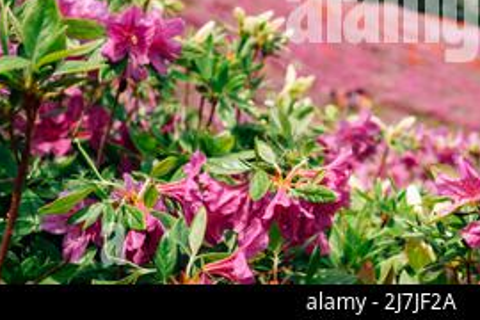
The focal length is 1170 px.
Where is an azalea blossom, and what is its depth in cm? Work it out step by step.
Position in the image: (210, 200)
Endpoints: (180, 180), (248, 224)
Size in the image = sqrt((248 - 180)**2 + (224 - 180)**2) = 81 px
True size ~ 6.2 cm
Depth = focal length * true size / size in the image = 1170 * 6.2 / 81 = 89.6 cm
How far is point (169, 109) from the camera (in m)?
0.958
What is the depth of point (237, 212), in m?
0.898
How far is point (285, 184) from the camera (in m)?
0.894
